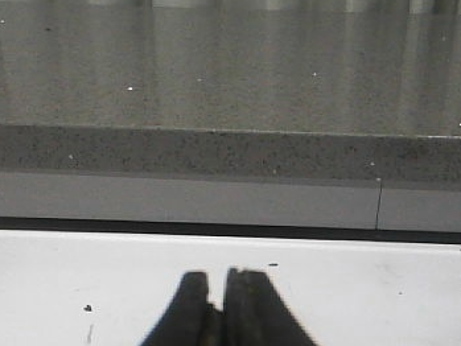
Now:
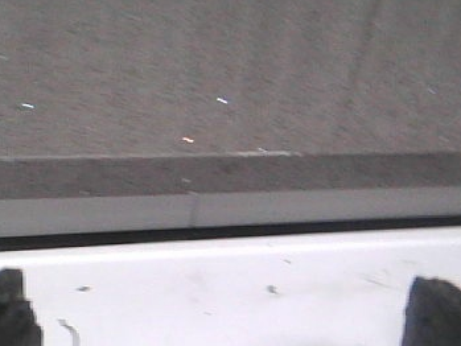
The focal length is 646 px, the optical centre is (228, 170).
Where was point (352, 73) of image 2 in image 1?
out of view
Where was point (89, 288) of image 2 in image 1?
[278, 265]
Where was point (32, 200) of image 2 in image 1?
[225, 179]
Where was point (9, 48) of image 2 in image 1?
[203, 74]
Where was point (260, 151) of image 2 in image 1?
[450, 136]
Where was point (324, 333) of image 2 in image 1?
out of view
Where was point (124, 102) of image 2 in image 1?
[310, 105]
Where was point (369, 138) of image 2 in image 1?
out of view
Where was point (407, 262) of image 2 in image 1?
out of view
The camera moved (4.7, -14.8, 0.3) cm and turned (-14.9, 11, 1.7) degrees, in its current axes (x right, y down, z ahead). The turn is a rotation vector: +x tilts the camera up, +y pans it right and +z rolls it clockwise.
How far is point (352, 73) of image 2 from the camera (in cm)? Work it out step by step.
In image 1: out of view, so can't triangulate
Depth by eye ≈ 61.8 cm
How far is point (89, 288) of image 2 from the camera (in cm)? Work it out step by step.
In image 1: (278, 265)
Lens distortion: small
With the camera's turn undone = (278, 265) rotated by (14.9, -11, -1.7) degrees = (153, 96)
Shift in y = 96 − 288 = -192 px
Pixels from centre = 96 − 170 = -74 px
Depth = (focal length × move down − pixels from centre × move ahead) ÷ shift = (646 × (-14.8) − (-74) × 0.3) ÷ (-192) = (-9560.8 − (-22.2)) ÷ (-192) = -9538.6 ÷ (-192) = 49.7 cm
